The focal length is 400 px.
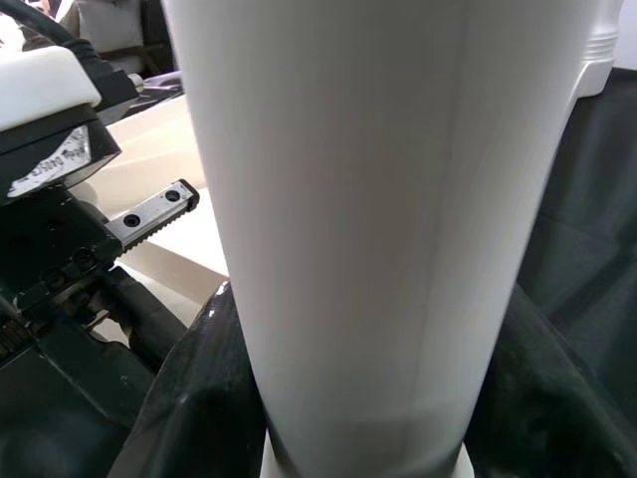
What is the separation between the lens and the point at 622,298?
17.9 centimetres

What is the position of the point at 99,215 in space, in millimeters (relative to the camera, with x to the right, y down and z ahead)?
(-78, -6, 144)

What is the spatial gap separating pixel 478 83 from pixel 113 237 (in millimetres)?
130

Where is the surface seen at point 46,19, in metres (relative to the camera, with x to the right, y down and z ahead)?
(-0.067, -0.053, 0.101)

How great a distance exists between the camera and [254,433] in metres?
0.062

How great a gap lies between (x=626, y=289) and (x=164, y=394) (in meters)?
0.208

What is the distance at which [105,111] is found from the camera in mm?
110

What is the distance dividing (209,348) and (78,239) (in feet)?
0.296

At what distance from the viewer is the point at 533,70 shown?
0.141 ft

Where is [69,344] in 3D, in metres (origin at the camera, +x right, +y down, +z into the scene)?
(-0.074, 0.034, 0.121)

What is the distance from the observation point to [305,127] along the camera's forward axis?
0.045 m

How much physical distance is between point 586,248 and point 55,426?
0.806 ft

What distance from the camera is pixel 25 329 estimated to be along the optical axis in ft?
0.392

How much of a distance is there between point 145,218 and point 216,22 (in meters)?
0.122

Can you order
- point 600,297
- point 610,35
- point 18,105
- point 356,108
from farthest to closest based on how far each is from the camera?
point 610,35, point 600,297, point 18,105, point 356,108

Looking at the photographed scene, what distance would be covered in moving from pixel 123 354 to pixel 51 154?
0.065m

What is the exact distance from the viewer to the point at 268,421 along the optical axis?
0.211 feet

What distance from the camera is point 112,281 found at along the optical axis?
140mm

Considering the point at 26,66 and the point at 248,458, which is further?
the point at 26,66

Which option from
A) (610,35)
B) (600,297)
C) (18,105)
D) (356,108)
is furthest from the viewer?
(610,35)

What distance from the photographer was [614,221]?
0.234 metres

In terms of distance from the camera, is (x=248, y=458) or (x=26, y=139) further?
(x=26, y=139)

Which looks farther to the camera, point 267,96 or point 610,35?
point 610,35
